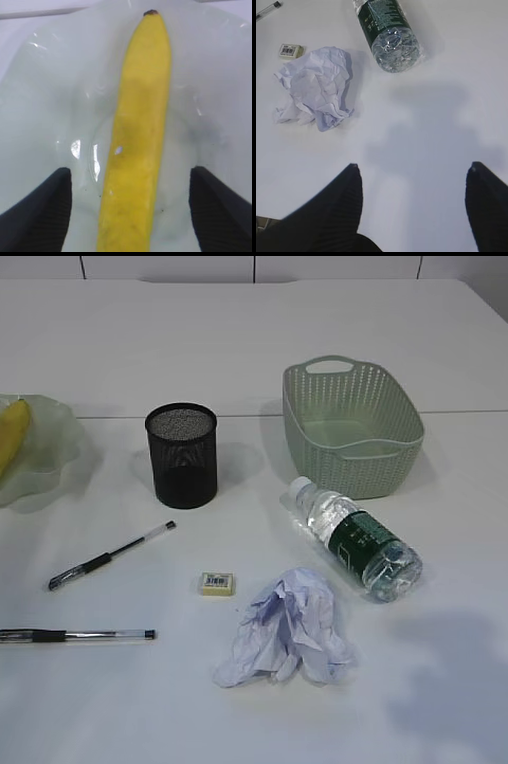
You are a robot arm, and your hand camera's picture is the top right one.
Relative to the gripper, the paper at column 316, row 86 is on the left.
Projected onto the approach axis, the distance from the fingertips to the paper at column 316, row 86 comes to 20.8 cm.
